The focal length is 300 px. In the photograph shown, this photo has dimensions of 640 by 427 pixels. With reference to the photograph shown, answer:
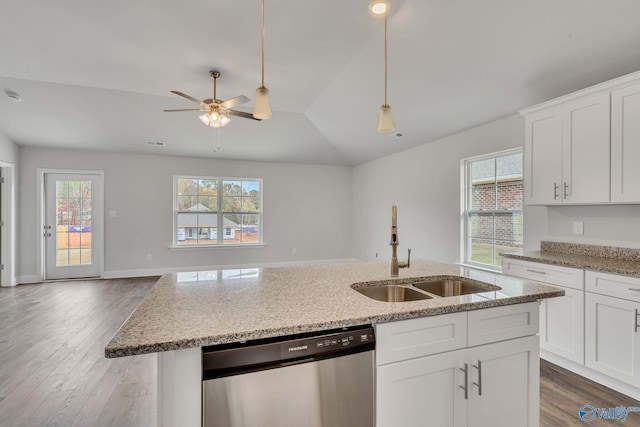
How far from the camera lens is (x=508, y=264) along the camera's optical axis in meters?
2.83

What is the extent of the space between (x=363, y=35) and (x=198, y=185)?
4.53 meters

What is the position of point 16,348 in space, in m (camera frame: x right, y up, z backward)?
(-2.82, -1.25, -2.80)

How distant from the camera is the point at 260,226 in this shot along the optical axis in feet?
21.6

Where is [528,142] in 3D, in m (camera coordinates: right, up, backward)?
(2.00, 0.68, -2.89)

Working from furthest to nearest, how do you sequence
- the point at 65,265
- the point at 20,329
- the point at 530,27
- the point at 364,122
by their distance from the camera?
1. the point at 65,265
2. the point at 364,122
3. the point at 20,329
4. the point at 530,27

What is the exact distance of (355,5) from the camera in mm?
2469

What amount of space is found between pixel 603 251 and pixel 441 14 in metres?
2.44

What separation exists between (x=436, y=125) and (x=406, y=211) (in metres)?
1.64

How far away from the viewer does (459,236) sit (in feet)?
13.7

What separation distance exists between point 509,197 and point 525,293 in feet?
8.28

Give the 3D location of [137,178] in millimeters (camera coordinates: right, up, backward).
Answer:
(-3495, 670, -5777)

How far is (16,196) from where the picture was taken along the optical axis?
5102mm

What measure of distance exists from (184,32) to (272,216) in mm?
4251

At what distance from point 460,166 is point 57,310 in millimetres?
5620

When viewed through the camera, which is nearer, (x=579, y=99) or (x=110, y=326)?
(x=579, y=99)

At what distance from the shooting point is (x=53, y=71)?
3.48 metres

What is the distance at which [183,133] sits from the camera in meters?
5.15

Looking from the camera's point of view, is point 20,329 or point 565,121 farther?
point 20,329

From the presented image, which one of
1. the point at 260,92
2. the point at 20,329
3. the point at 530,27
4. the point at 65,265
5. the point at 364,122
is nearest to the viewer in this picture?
the point at 260,92

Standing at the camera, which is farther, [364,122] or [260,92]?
[364,122]

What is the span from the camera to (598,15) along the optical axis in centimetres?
207

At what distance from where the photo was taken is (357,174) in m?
6.98
